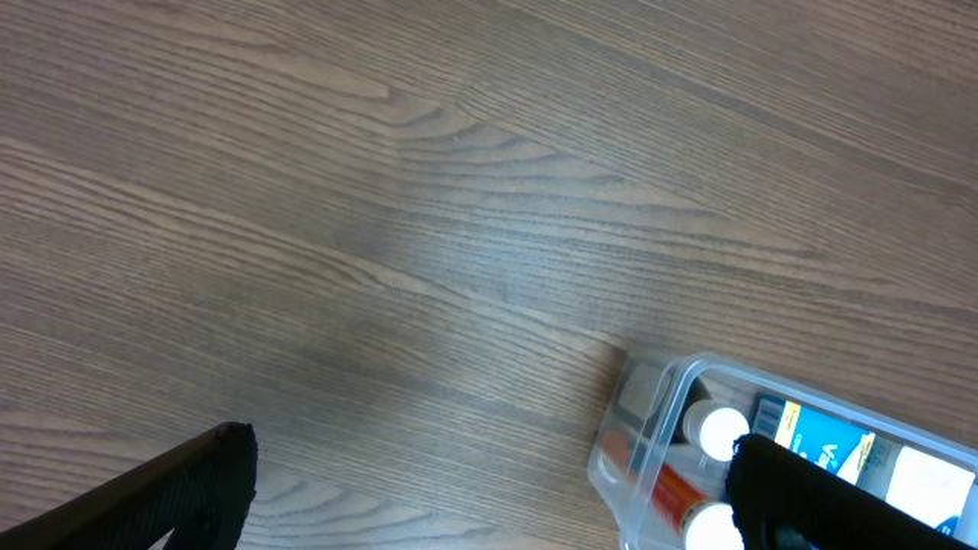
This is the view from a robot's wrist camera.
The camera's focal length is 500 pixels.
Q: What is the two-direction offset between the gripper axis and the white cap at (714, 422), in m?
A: right by 0.123 m / down by 0.119 m
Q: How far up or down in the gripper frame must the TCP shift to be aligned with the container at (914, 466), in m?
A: down by 0.216 m
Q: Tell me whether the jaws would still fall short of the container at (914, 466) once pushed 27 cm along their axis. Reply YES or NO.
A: NO
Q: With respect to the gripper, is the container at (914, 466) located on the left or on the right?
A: right
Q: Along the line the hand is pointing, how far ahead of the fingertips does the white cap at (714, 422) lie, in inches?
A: about 5.4 in
